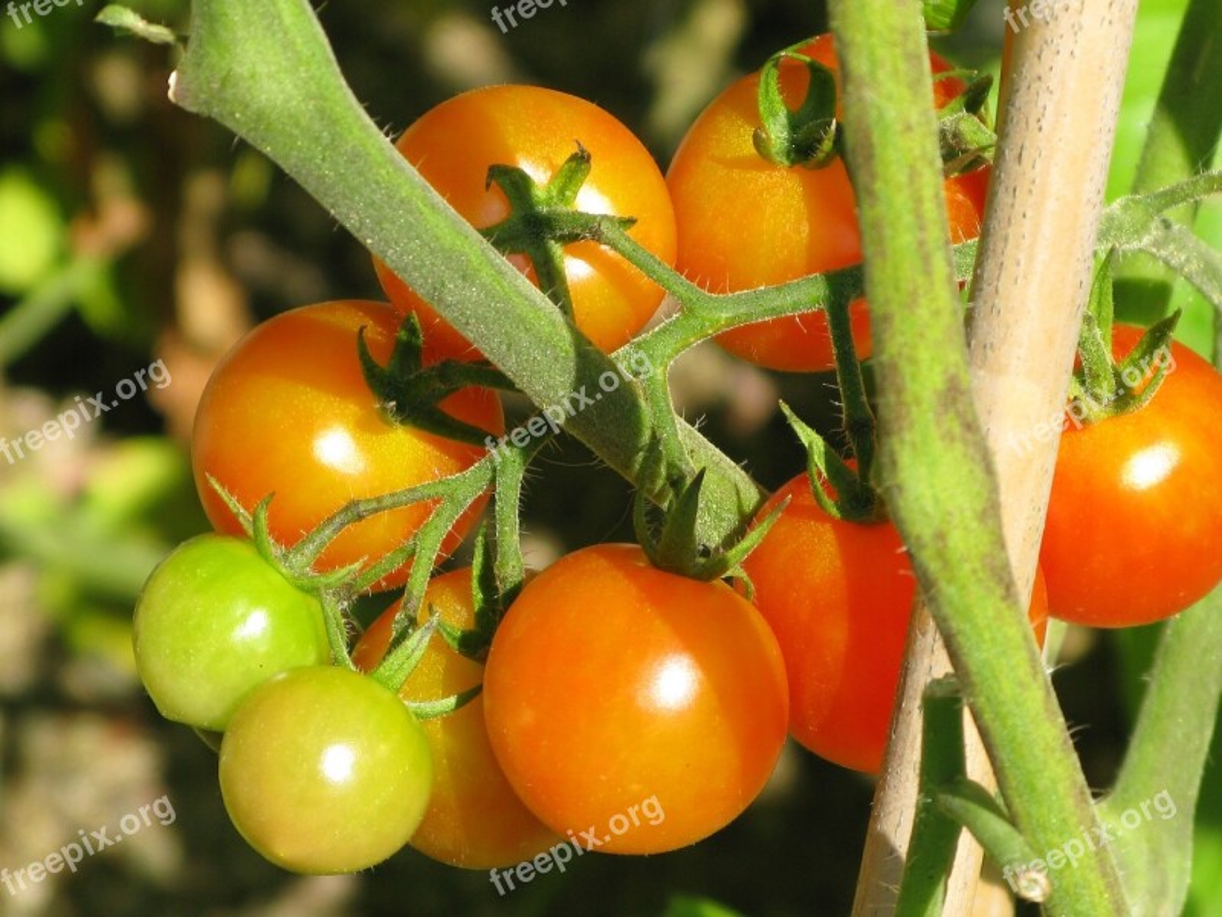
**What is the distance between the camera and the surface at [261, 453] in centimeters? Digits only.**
22.6

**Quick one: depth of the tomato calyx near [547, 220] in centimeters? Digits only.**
21.8

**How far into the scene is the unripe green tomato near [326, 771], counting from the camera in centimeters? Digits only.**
20.8

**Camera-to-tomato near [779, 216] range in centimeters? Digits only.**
22.7

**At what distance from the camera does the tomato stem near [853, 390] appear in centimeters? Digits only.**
21.0

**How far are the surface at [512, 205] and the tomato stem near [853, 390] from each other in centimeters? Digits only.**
3.8

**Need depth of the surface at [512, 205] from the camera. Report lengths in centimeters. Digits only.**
21.9

